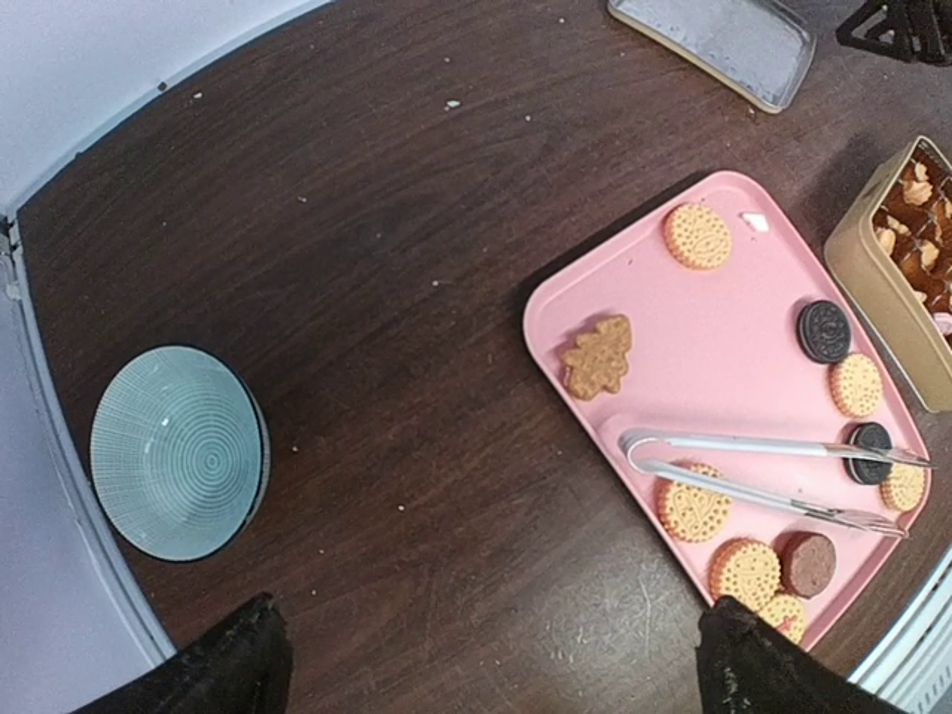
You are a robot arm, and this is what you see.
- the fingertips are the origin. camera axes are x right, y down, z forward. where is the round cookie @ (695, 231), in cm?
= (13.5, -14.6, 21.1)
